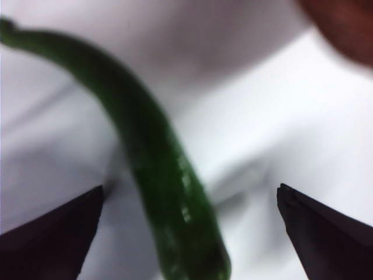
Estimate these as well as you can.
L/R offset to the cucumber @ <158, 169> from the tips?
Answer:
1.5 cm to the left.
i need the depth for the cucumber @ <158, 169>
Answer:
12.1 cm or so.
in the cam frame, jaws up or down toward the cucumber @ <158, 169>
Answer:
Go up.
